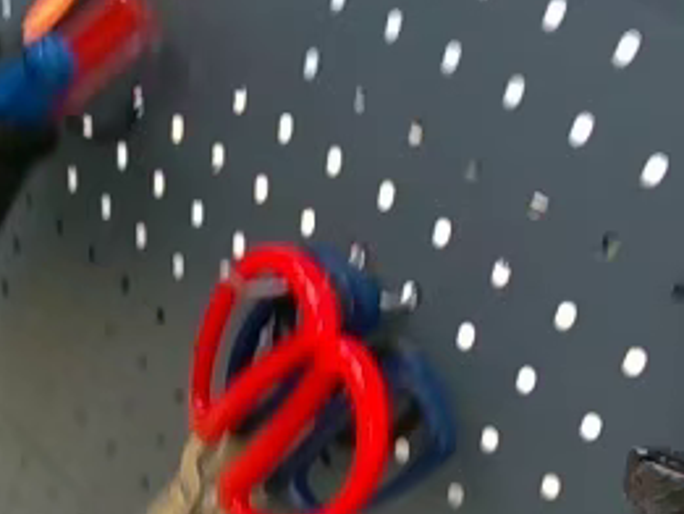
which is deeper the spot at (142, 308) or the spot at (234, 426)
The spot at (142, 308)
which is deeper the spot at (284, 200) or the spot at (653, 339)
The spot at (284, 200)
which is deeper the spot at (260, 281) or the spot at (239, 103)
The spot at (239, 103)
